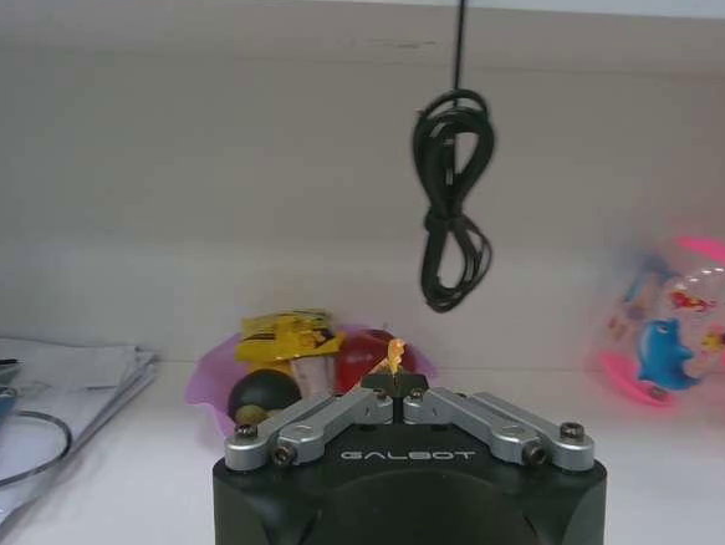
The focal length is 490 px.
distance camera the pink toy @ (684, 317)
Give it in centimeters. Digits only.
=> 44.7
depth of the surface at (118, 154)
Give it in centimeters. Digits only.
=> 49.3
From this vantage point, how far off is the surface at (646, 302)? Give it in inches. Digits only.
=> 19.2
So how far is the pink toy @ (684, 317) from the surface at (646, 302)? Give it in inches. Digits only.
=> 1.7
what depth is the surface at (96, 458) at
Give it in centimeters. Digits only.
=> 39.5
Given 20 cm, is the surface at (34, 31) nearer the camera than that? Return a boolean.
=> false
